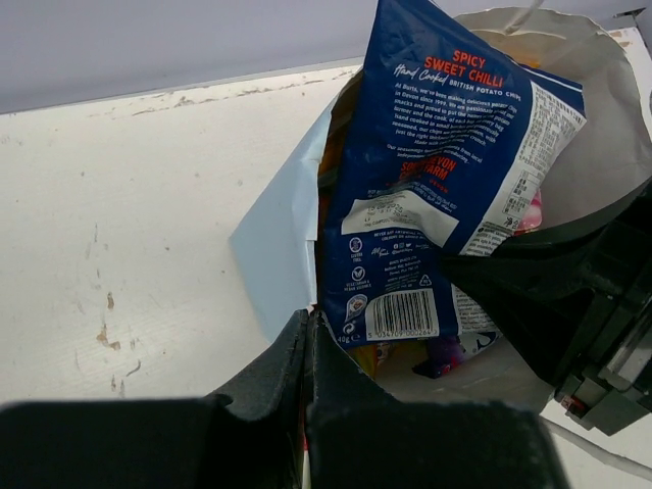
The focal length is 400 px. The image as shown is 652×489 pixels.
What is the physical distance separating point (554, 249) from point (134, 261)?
0.35 metres

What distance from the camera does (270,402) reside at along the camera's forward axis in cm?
6.9

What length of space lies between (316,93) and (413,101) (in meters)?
0.33

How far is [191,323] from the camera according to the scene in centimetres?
37.7

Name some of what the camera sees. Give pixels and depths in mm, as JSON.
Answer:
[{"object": "bag", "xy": [439, 174], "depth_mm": 177}]

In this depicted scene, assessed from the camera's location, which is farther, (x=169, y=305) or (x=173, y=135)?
(x=173, y=135)

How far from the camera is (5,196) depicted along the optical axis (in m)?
0.37

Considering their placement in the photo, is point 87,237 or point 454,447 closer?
point 454,447

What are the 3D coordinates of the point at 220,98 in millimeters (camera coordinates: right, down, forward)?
(-114, -158, 432)

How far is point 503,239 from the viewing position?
18.8 cm

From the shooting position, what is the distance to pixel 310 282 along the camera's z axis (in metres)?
0.14

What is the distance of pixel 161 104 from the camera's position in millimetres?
416

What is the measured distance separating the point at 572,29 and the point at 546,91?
0.06m

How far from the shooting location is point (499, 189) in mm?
175

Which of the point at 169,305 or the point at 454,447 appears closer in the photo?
the point at 454,447

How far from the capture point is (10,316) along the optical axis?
1.138 feet

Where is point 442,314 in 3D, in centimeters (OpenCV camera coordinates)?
(6.2, 3.8, 21.0)

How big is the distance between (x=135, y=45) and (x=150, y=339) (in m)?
0.27
